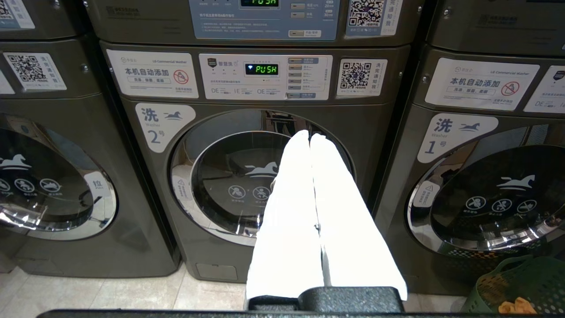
> How long is it, the white printed label at (x=485, y=85)? In inches, please. Reply in plain English.
I make the white printed label at (x=485, y=85) about 7.6 inches.
> Identify the one closer to the camera: the laundry basket at (x=532, y=282) or the white printed label at (x=485, y=85). Reply in plain English.
Looks like the white printed label.
